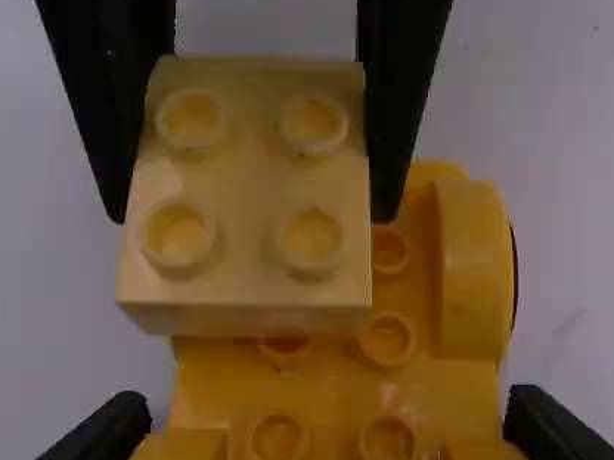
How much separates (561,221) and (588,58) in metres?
0.057

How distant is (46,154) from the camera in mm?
147

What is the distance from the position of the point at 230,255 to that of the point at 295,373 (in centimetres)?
2.4

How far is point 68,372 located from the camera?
117mm

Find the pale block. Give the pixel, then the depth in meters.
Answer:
(248,195), 0.077 meters

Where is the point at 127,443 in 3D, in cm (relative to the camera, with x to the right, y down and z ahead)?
(-2.5, 3.0, 8.3)

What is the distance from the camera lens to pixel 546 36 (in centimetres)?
16.0

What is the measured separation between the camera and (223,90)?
8.3cm

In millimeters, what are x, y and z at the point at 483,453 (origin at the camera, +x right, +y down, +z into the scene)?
(23, 30, 76)

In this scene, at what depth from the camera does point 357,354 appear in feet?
0.289

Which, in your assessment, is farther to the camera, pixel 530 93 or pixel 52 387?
pixel 530 93

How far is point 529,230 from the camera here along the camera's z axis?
0.418 feet

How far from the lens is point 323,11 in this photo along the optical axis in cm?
17.1

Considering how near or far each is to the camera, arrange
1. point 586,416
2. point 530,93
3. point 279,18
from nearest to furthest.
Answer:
point 586,416, point 530,93, point 279,18

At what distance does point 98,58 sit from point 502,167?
99 mm

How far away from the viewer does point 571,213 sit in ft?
0.424

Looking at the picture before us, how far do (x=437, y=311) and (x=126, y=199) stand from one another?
0.049m

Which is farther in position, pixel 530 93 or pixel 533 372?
pixel 530 93
